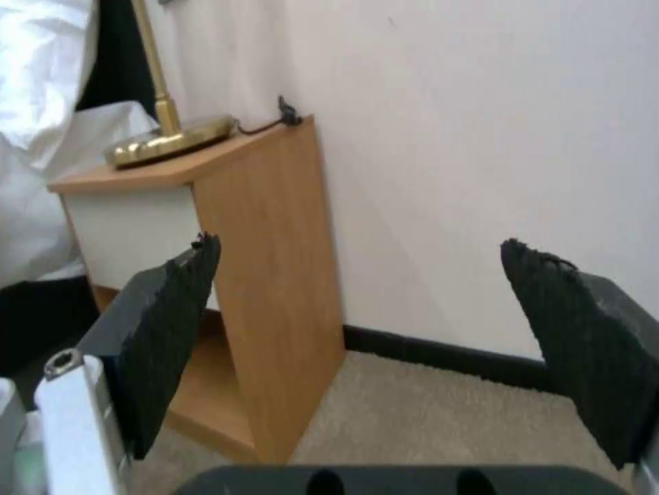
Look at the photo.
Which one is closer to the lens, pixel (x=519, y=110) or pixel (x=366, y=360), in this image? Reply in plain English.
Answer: Closer: pixel (x=519, y=110)
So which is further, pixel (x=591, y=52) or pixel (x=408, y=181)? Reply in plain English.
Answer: Looks like pixel (x=408, y=181).
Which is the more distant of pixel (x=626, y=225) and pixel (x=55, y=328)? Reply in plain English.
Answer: Pixel (x=55, y=328) is more distant.
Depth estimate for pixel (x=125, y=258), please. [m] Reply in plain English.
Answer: Roughly 0.571 meters from the viewpoint.
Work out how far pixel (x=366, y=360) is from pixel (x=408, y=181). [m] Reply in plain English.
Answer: Best guess: 0.346 meters.
